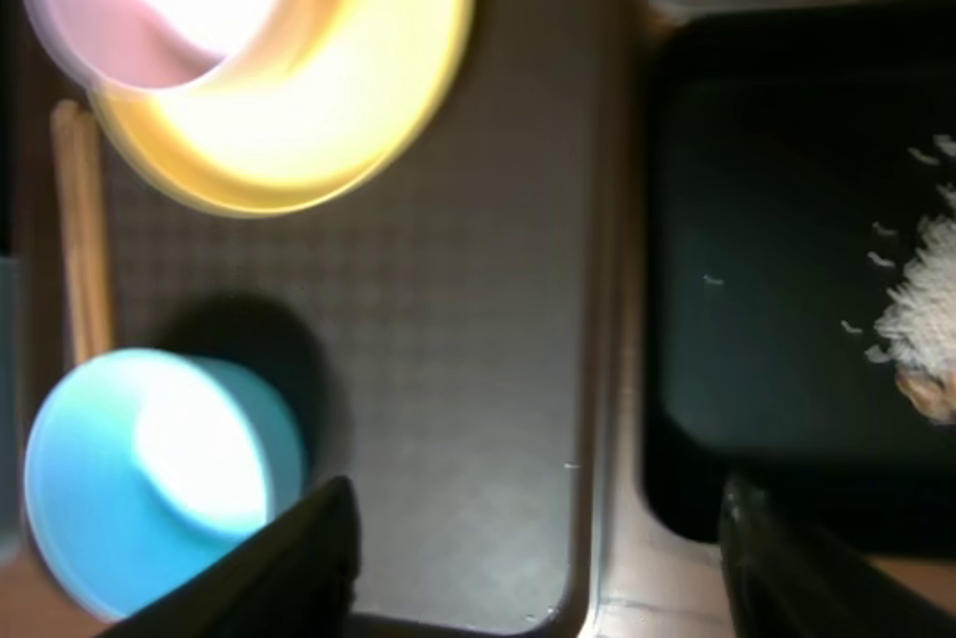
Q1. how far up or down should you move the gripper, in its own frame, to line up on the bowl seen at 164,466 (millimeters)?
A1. down 122

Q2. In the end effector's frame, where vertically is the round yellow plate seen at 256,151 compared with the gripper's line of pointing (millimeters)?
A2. up 26

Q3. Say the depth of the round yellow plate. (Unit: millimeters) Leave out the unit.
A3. 273

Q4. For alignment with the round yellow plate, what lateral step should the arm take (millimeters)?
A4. left 129

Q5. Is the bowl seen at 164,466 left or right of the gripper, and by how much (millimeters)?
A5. left 186

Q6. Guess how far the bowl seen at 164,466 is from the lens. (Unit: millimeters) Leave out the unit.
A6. 294

